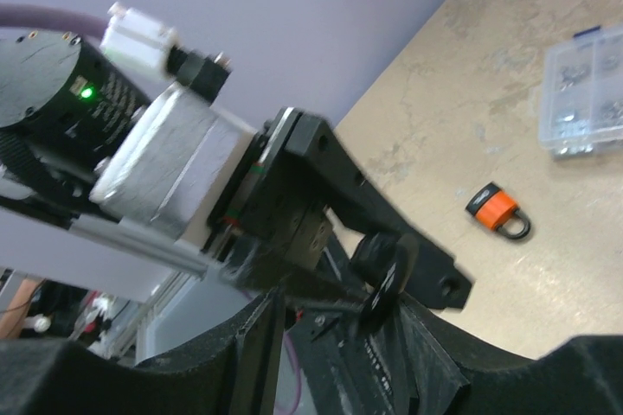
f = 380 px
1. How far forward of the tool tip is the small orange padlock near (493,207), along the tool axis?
20.9 cm
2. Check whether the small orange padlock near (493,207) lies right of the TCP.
Yep
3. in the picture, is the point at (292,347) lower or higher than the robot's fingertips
Lower
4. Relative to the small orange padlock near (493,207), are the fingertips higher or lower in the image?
Lower
